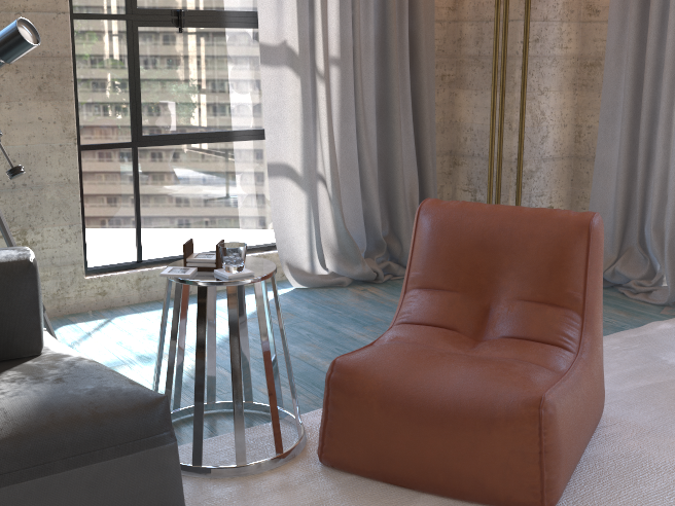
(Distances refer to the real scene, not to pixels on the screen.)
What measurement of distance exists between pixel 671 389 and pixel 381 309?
1.55 meters

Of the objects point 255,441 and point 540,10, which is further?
point 540,10

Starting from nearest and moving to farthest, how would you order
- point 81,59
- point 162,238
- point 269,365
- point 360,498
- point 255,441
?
point 360,498 → point 269,365 → point 255,441 → point 81,59 → point 162,238

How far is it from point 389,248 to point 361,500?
8.67 feet

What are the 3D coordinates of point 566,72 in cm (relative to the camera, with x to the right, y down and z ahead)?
(136, -107, 540)

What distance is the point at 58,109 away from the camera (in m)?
4.30

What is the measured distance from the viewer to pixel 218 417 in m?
3.30

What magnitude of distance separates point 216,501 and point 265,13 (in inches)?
110

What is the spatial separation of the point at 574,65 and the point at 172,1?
240 centimetres

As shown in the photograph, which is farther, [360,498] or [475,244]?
[475,244]

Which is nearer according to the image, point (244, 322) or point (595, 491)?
point (595, 491)

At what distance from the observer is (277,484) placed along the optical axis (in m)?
2.79

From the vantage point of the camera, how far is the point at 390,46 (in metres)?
5.00

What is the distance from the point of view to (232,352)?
281 centimetres

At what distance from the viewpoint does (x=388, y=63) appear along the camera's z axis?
503 cm

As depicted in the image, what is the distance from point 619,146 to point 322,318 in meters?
1.91

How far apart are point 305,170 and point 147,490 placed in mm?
2616

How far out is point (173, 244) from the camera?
485 centimetres

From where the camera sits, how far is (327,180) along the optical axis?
490 centimetres

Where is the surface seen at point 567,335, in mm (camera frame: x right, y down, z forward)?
(756, 272, 2996)

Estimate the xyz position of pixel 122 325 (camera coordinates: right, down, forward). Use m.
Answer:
(-1.02, 0.34, 4.35)

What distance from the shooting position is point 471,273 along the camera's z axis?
319cm

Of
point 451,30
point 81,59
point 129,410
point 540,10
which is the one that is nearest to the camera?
point 129,410
